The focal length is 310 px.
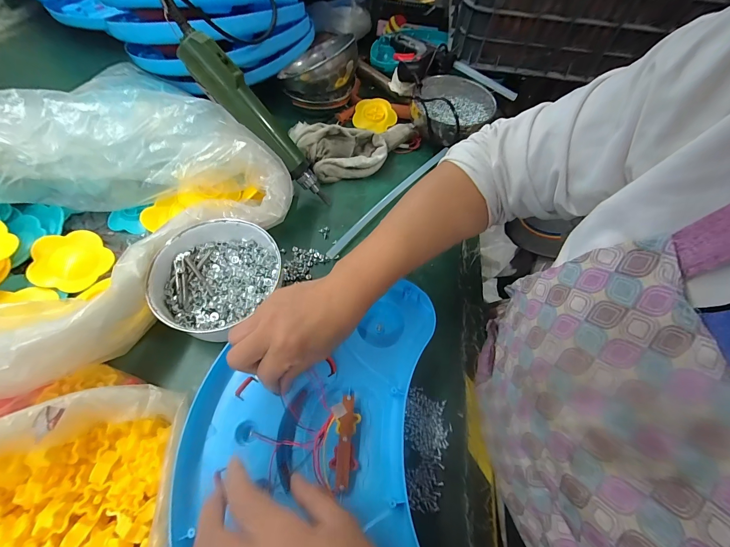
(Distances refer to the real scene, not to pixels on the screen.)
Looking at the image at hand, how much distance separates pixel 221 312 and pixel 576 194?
0.375m

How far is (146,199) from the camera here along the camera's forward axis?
15.69 inches

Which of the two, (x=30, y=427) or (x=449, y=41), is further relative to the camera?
(x=449, y=41)

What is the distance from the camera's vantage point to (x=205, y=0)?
41.7 cm

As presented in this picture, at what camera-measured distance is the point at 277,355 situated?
0.822 ft

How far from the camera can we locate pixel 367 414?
0.308 metres

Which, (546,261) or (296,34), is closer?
(296,34)

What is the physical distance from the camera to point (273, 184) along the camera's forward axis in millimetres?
396

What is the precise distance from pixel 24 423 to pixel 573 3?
809mm

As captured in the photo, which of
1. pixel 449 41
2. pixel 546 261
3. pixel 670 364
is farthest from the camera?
pixel 546 261

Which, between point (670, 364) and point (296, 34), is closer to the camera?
point (670, 364)

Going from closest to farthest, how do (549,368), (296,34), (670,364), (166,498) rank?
1. (670,364)
2. (549,368)
3. (166,498)
4. (296,34)

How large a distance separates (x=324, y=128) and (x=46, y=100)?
0.332 metres

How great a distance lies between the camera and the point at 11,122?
1.107 ft

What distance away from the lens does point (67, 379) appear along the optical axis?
28.2 centimetres

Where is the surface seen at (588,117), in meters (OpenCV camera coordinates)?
(0.168, -0.117, 0.232)

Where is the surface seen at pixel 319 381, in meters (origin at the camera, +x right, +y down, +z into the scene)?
(-0.046, 0.109, 0.311)

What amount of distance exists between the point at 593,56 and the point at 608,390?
23.52 inches

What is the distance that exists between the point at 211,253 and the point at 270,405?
206mm

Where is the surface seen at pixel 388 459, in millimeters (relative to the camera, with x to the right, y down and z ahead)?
(22, 171, 284)

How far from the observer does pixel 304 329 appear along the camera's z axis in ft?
0.838

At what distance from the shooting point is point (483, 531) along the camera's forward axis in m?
0.288

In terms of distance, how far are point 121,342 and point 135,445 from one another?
0.314ft
